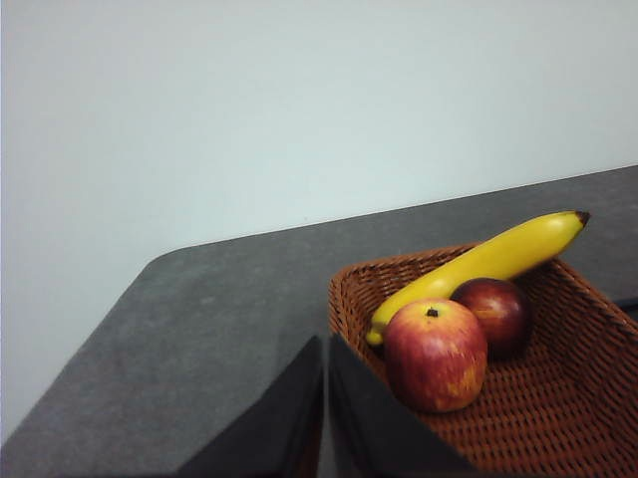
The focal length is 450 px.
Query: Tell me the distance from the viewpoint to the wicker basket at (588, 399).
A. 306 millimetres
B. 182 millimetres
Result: A.
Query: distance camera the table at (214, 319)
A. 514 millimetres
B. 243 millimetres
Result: A.
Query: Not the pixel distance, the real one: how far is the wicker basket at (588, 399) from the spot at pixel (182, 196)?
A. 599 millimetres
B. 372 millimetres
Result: A.
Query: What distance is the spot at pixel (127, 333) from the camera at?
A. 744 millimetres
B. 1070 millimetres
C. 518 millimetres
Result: C.
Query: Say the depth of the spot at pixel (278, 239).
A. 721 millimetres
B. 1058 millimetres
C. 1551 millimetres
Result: A.
